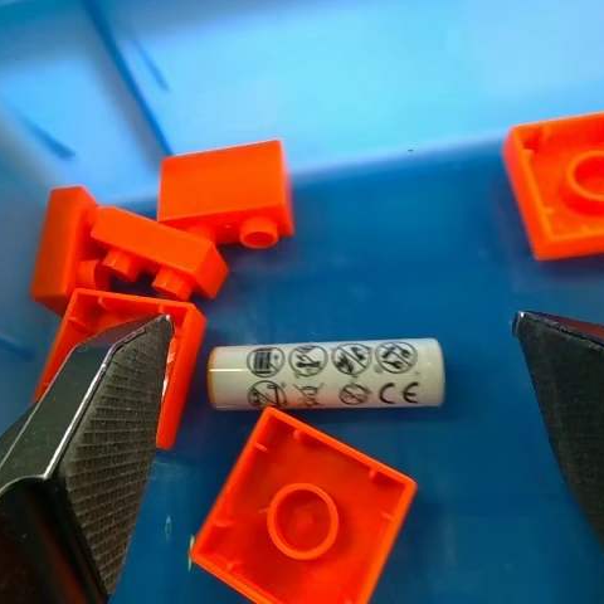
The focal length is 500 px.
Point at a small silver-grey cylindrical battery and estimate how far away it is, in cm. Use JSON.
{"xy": [326, 376], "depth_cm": 11.0}
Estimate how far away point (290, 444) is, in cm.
10.8
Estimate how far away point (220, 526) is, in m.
0.100
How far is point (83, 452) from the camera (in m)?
0.063
